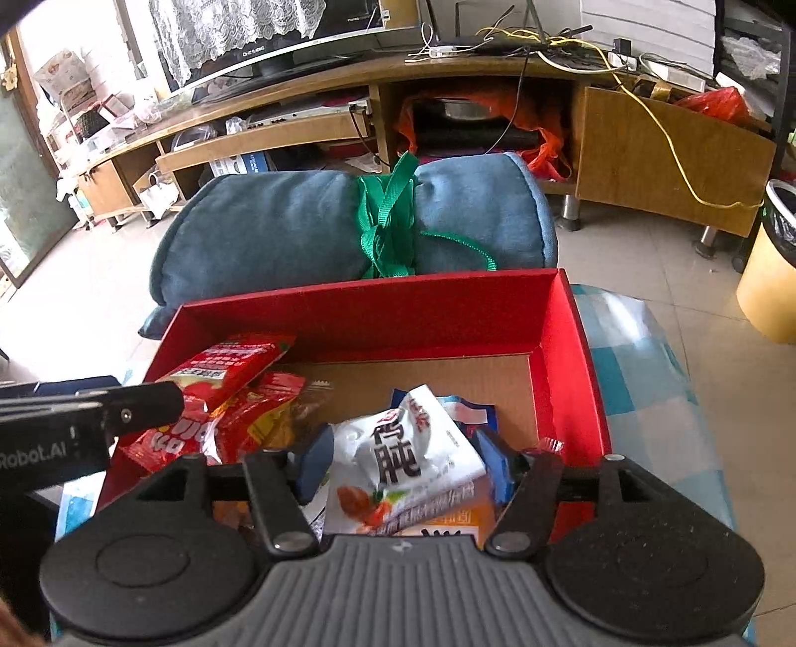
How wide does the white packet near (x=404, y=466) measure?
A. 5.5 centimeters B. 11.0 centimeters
A
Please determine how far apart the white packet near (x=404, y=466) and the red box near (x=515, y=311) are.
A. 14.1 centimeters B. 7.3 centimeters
A
